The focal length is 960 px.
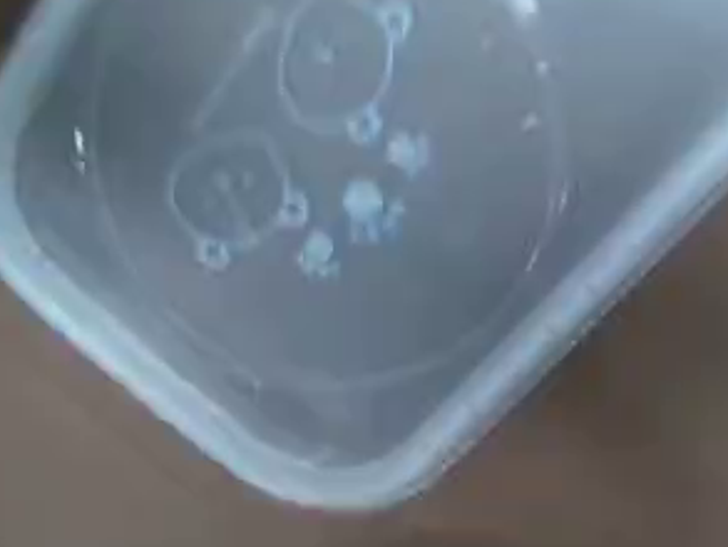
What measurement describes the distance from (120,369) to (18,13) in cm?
7.1

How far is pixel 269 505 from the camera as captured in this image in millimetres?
203

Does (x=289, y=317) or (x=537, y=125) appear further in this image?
(x=289, y=317)

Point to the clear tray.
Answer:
(428, 125)

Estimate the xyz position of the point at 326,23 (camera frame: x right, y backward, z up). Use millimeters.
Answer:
(-6, -172, 44)

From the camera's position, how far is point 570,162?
0.169 m

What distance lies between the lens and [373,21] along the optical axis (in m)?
0.170

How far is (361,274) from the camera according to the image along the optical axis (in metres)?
0.183

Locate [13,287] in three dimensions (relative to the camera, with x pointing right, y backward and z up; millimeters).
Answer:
(-71, -198, -3)

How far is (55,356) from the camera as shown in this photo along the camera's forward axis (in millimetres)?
204

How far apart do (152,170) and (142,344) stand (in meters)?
0.036

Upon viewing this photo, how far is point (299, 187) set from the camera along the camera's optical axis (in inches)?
7.15

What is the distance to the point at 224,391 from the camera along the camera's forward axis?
0.644ft

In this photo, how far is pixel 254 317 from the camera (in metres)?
0.191

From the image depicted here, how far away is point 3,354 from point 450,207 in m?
0.102

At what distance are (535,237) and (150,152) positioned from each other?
0.245 ft

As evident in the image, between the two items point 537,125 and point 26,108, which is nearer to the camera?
point 537,125
